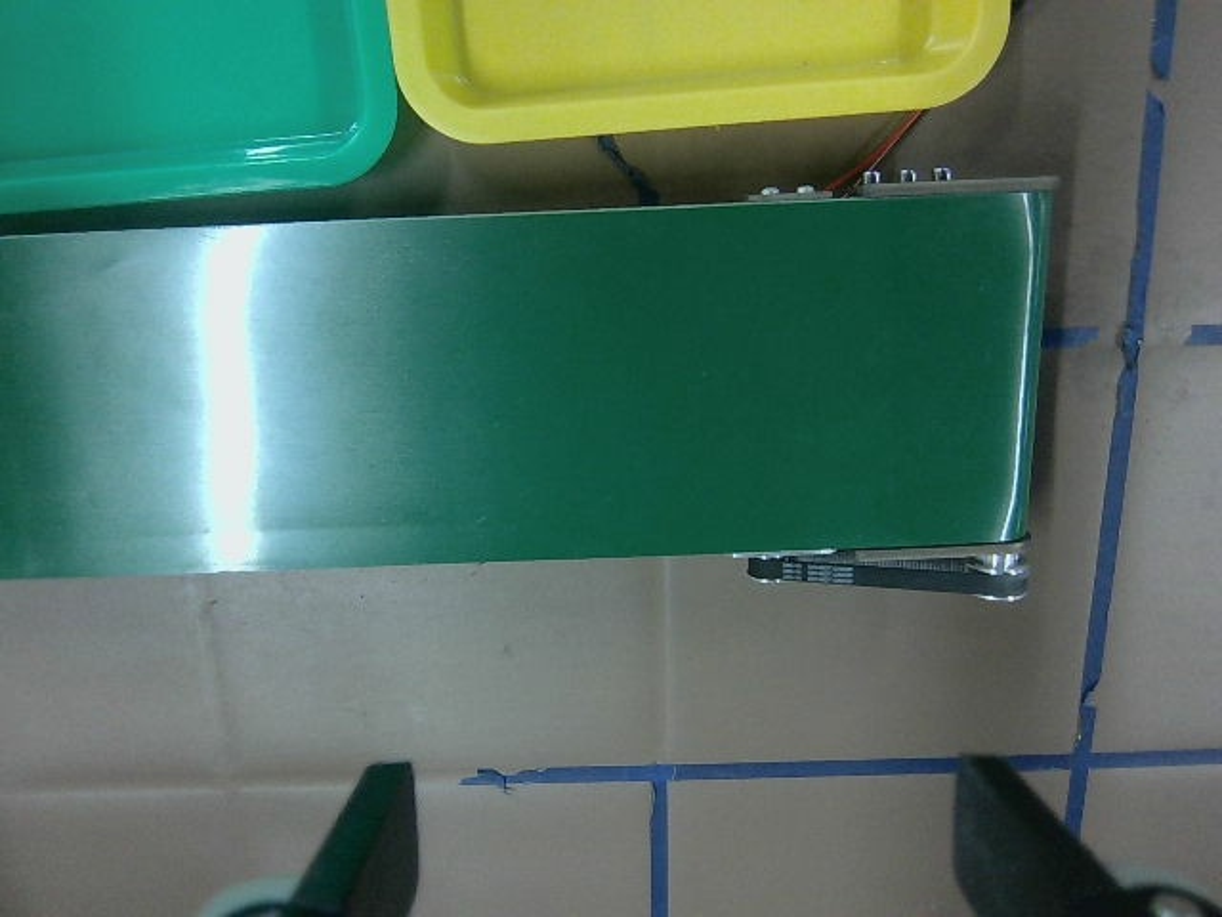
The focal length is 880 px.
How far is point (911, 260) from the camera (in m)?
0.358
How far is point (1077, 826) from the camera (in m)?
0.510
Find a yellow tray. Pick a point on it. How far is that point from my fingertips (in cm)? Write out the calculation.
Where the fingertips would meet: pixel (682, 784), depth ≈ 16.0 cm
Yellow tray: pixel (493, 71), depth ≈ 40.3 cm
Forward = object depth − fingertip depth = 40.3 − 16.0 = 24.3 cm
Right of the fingertips ≈ -7.0 cm
Down from the fingertips ≈ -23.4 cm
Straight-line distance = √(forward² + right² + down²) = √(24.3² + (-7.0)² + (-23.4)²) = 34.5 cm
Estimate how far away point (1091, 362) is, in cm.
44.0
